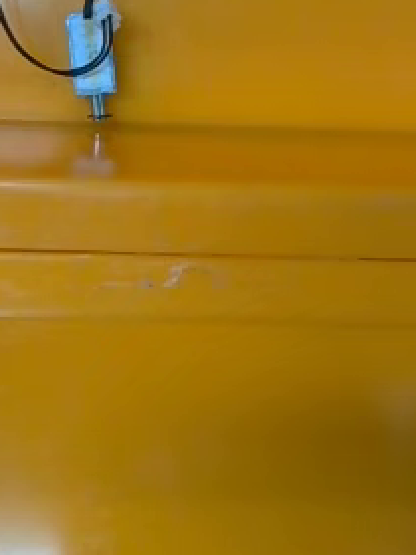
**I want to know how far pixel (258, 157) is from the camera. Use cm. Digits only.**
19

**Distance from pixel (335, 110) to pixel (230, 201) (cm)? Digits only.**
7

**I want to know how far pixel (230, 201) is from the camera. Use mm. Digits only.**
160

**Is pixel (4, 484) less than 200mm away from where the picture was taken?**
no

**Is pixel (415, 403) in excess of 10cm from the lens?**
yes

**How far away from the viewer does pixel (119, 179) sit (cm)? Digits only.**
16

